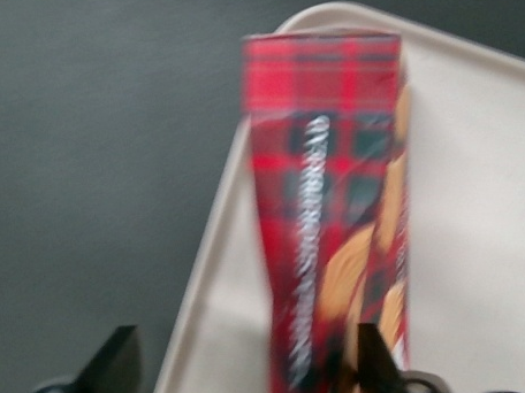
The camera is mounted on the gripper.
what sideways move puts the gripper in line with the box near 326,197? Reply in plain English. The lateral move that lines the hand up with the box near 326,197 is 1 inch to the right.
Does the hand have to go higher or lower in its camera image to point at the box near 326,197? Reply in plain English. Judging by the wrist camera, the tool tip reaches alignment with the box near 326,197 by moving up.
